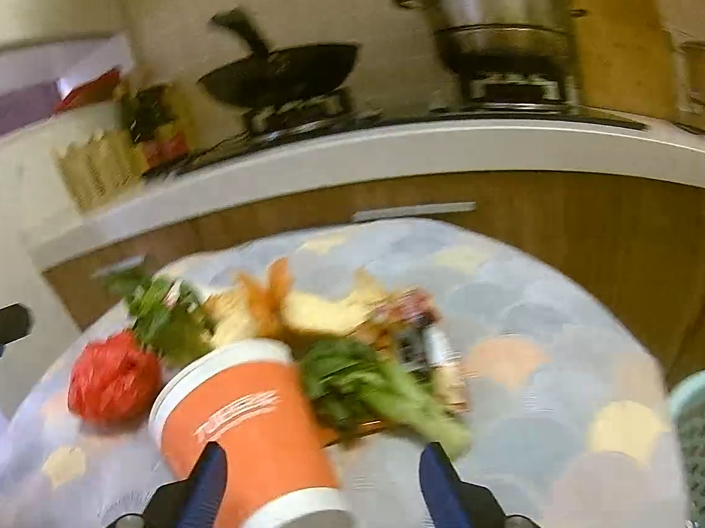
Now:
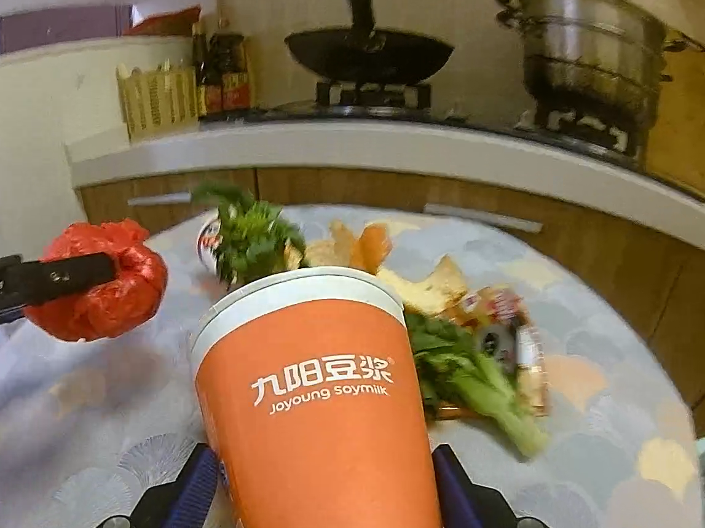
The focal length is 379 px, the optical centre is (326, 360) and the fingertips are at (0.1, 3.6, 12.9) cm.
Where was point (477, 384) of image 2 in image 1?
[384, 397]
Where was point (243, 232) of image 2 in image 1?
[147, 309]
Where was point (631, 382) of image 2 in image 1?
[576, 347]
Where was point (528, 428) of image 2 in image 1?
[444, 429]
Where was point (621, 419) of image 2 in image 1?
[564, 391]
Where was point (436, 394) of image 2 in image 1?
[351, 413]
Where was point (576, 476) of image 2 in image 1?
[513, 466]
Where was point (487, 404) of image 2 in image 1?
[397, 414]
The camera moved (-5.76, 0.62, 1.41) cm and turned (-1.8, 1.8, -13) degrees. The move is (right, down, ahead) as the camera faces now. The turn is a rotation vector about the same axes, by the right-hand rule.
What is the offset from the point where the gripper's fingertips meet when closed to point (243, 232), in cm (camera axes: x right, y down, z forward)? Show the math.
Match in image 1: (147, 309)
Lens distortion: too large to triangulate
Depth ≈ 17.9 cm
Right of the camera ≈ -4.2 cm
Down from the camera ≈ -6.4 cm
From the fingertips = (right, down, depth) − fingertips = (-4.2, -6.4, 17.9) − (0.1, 3.6, 12.9) = (-4.3, -10.0, 5.0) cm
Would the fingertips close on that exact spot? no
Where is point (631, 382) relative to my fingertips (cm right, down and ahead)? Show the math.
Match in image 1: (576, 347)
Lens distortion: too large to triangulate
Depth ≈ 20.4 cm
Right of the camera ≈ 21.7 cm
Down from the camera ≈ 1.6 cm
From the fingertips = (right, down, depth) − fingertips = (21.7, 1.6, 20.4) − (0.1, 3.6, 12.9) = (21.6, -2.0, 7.5) cm
Would the fingertips close on that exact spot? no
